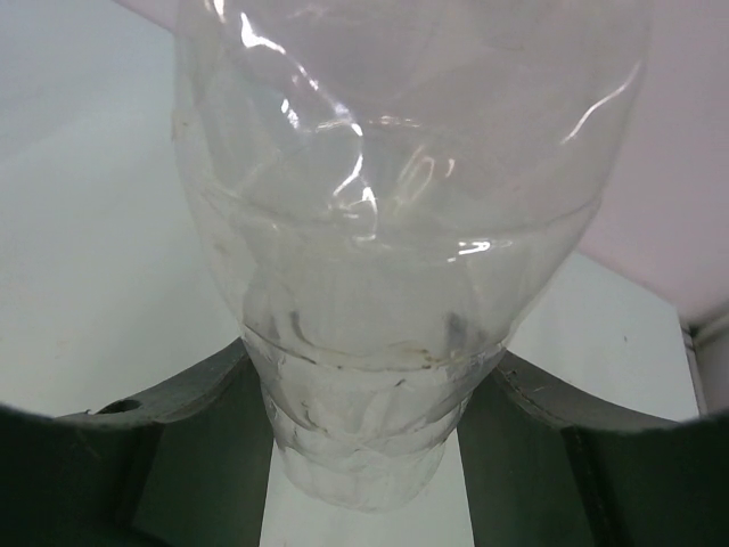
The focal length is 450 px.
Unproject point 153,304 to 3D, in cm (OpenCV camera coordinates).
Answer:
(-17.8, 2.3, 36.4)

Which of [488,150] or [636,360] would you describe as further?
[636,360]

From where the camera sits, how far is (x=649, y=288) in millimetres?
640

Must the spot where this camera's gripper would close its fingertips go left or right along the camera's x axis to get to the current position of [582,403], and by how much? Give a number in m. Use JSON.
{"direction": "right", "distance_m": 0.038}

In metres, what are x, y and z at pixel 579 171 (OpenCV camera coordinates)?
(0.238, -0.119, 0.504)

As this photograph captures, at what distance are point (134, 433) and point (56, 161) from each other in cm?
47.0

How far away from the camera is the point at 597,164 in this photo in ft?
1.705

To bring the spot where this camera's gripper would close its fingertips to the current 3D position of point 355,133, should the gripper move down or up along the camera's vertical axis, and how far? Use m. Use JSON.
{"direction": "up", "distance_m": 0.131}

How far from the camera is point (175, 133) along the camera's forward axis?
483 mm

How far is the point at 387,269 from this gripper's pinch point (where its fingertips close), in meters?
0.184

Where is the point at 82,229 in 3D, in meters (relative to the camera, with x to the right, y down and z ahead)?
(-0.250, -0.041, 0.384)

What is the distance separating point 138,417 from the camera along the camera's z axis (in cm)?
6.9

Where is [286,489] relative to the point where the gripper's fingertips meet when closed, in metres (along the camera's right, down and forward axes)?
(-0.058, 0.133, 0.163)

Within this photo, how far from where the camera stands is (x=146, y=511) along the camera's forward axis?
0.203 ft

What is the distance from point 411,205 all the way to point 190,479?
1.031 ft

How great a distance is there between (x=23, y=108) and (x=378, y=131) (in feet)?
1.213

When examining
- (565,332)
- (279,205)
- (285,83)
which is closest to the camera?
(279,205)

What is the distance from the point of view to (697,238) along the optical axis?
570 mm

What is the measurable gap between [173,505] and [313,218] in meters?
0.263

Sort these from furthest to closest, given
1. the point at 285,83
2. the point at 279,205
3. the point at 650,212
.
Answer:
the point at 650,212 → the point at 285,83 → the point at 279,205

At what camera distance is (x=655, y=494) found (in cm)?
4.6

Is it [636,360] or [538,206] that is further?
[636,360]

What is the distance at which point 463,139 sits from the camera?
1.371 ft

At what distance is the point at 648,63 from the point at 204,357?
0.528 m

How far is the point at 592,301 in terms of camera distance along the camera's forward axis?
57.4cm

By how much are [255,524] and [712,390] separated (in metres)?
0.687

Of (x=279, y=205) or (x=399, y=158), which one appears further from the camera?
(x=399, y=158)
